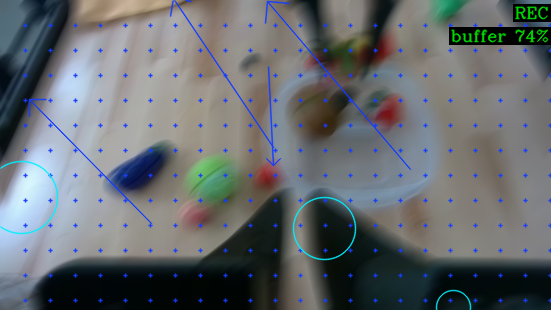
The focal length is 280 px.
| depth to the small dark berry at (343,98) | 14 inches |
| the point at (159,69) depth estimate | 16 inches |
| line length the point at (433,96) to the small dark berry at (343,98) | 5 inches |
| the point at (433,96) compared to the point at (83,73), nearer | the point at (433,96) |
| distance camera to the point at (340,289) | 3 inches |
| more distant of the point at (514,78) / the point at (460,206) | the point at (514,78) |
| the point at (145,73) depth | 16 inches |
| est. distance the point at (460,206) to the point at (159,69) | 17 inches |
